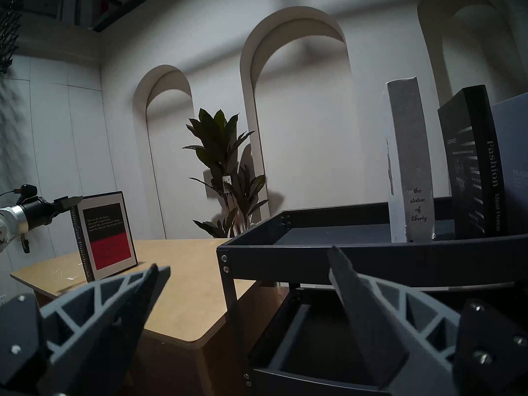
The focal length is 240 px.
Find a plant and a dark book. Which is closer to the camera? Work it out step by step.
Plant: at (218, 149), depth ~ 172.4 cm
Dark book: at (99, 217), depth ~ 72.4 cm
Compare the depths: 72.4 < 172.4
Closer: dark book
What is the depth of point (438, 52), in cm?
135.3
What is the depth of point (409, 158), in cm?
29.5
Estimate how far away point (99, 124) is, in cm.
246.0
